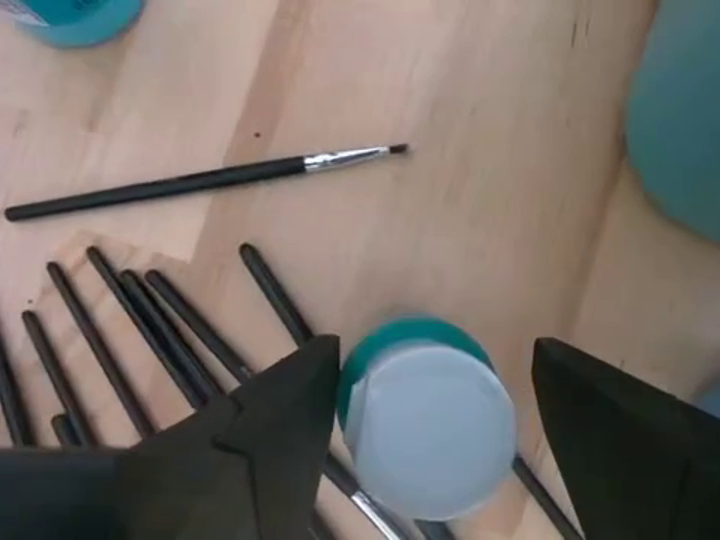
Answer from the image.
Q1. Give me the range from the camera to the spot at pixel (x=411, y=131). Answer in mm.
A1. 176 millimetres

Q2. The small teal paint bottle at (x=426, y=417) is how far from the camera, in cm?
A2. 7.2 centimetres

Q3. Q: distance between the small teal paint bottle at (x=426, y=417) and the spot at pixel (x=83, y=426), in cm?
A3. 15.0 centimetres

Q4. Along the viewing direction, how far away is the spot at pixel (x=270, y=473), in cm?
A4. 6.5 centimetres

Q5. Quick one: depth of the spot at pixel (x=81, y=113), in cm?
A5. 18.1 centimetres

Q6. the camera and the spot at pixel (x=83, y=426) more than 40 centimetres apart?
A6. Nope

